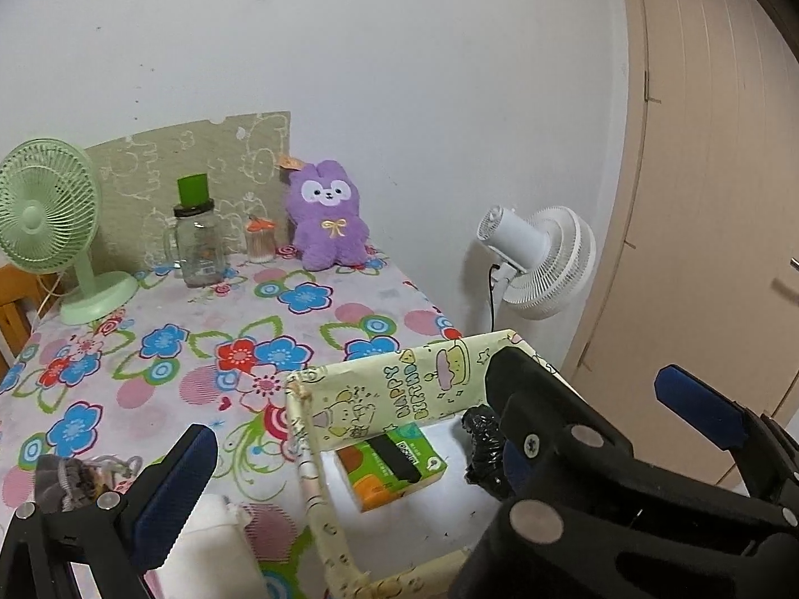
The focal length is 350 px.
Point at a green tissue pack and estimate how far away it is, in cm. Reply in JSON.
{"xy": [391, 465], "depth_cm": 24.1}
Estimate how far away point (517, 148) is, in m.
0.737
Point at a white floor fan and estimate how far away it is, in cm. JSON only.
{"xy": [540, 257], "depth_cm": 68.2}
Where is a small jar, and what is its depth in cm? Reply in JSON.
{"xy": [261, 240], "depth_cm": 59.9}
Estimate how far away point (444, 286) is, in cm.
90.3
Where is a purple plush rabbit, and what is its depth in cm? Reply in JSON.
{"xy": [330, 215], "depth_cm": 57.4}
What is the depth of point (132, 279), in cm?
54.7
